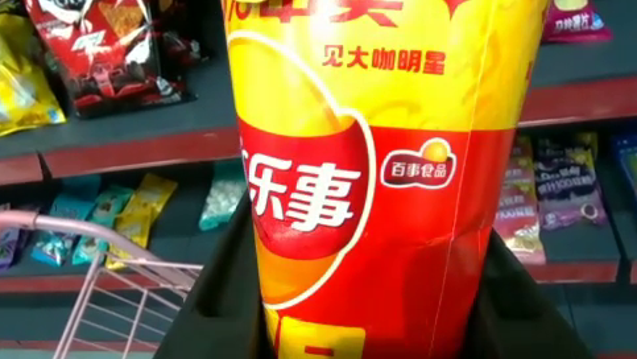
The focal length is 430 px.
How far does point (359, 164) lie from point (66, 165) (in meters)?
0.712

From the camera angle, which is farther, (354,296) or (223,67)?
(223,67)

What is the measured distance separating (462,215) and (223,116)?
1.738 ft

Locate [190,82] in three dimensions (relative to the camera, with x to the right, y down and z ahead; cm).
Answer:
(-18.9, -14.5, 64.0)

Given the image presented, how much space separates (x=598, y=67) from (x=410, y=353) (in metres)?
0.472

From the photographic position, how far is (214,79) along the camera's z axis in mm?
625

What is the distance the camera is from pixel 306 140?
6.1 centimetres

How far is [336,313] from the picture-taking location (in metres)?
0.069

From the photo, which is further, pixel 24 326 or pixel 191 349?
pixel 24 326

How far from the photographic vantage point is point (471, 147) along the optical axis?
0.201 ft

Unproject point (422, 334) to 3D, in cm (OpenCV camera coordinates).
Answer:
(1.8, 2.7, 7.1)

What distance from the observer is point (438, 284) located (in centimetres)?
6.8

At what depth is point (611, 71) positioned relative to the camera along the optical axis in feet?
1.390

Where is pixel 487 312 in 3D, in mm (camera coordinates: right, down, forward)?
(31, 24, 75)

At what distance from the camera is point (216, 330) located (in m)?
0.071

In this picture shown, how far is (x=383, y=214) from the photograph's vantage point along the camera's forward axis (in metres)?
0.063

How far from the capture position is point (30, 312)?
155.7 cm

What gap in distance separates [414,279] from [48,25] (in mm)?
687

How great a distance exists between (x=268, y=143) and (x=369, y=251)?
0.075ft

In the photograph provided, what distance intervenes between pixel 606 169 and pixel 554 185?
0.107 metres

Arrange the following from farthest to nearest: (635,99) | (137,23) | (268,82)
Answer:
(137,23)
(635,99)
(268,82)

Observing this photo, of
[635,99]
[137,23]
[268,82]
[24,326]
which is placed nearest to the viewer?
[268,82]

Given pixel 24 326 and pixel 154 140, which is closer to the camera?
pixel 154 140
